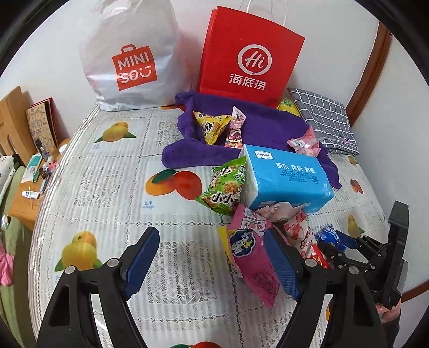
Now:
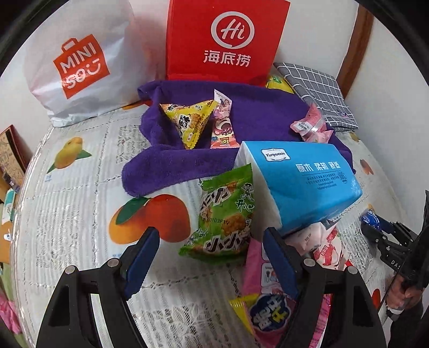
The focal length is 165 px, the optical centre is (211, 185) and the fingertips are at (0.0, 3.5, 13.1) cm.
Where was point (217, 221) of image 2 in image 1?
[221, 184]
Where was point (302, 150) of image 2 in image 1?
[286, 156]
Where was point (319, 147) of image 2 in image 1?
[302, 157]
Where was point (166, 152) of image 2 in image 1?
[194, 144]
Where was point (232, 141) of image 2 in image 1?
[239, 145]
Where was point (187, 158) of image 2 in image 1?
[208, 149]
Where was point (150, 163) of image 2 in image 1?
[183, 148]
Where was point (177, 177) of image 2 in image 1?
[198, 161]
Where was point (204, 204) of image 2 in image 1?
[214, 177]
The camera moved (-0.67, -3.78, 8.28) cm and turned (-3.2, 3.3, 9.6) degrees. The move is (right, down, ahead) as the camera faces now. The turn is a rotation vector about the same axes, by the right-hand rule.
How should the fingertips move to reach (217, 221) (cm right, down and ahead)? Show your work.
Match in image 1: (221, 184)
Lens distortion: small
With the camera's turn undone = (221, 184) rotated by (3.2, -3.3, -9.6) degrees = (210, 174)
Disparity in y = 174 - 221 = -47 px
Pixels from centre = 174 - 185 = -11 px
Depth = (focal length × move down - pixels from centre × move ahead) / disparity = (165 × (-3.78) - (-11) × 8.28) / (-47) = (-623.7 - (-91.08)) / (-47) = -532.62 / (-47) = 11.3 cm
Right of the camera = (x - centre x) × depth / focal length = (217 - 211) × 11.3 / 165 = 0.4 cm
Down from the camera = (y - centre y) × depth / focal length = (221 - 185) × 11.3 / 165 = 2.5 cm
Offset = (right, down, depth) - fingertips = (0.4, 2.5, 11.3) - (0.0, 3.5, 13.1) = (0.4, -1.0, -1.8) cm
If I closed now, would that point be between the fingertips? maybe
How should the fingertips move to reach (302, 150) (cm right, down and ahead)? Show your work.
Match in image 1: (286, 156)
Lens distortion: too large to triangulate
Depth by eye ≈ 15.1 cm
Right of the camera ≈ 9.5 cm
Down from the camera ≈ -3.7 cm
Offset = (right, down, depth) - fingertips = (9.5, -3.7, 15.1) - (0.0, 3.5, 13.1) = (9.5, -7.2, 2.0) cm
If I closed now, would that point be between the fingertips? no
